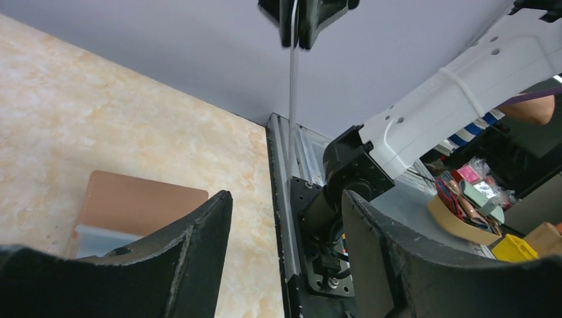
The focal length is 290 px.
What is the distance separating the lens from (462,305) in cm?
5.1

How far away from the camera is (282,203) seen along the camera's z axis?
42.2 centimetres

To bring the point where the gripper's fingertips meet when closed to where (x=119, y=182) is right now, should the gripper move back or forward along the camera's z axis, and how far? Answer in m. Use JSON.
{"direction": "forward", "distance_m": 0.101}

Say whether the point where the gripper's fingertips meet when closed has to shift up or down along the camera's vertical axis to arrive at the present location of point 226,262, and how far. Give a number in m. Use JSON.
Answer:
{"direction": "down", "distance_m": 0.090}

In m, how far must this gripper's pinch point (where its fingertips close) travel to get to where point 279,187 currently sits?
0.30

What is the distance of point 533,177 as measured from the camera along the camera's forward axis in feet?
12.36

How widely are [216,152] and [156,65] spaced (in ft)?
0.83

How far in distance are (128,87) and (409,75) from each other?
0.55 meters

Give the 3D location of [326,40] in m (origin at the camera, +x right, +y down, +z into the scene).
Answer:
(0.081, -0.234, 0.565)

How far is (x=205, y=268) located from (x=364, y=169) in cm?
25.0

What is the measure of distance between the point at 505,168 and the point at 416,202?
4.34 meters

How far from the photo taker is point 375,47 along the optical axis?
1.911ft

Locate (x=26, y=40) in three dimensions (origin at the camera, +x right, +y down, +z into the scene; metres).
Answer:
(-0.363, -0.166, 0.397)

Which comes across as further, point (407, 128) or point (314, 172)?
point (314, 172)

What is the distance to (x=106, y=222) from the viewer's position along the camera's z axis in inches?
9.52

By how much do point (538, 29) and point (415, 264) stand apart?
0.30 meters

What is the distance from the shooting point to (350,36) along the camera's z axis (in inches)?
22.26

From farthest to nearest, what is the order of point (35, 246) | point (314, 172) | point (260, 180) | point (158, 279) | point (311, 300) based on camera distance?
point (314, 172) → point (260, 180) → point (311, 300) → point (35, 246) → point (158, 279)

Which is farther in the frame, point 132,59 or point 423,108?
point 132,59

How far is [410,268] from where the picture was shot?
0.210 feet

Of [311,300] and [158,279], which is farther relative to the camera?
[311,300]

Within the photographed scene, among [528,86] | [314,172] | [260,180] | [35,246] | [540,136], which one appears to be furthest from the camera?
[540,136]

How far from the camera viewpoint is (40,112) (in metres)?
0.32

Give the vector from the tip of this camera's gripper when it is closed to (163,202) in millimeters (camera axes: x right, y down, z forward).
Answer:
(-113, 21, 115)

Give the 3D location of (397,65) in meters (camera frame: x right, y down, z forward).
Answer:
(0.241, -0.202, 0.612)

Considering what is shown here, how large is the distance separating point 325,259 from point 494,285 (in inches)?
13.02

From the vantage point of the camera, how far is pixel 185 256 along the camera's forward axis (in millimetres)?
78
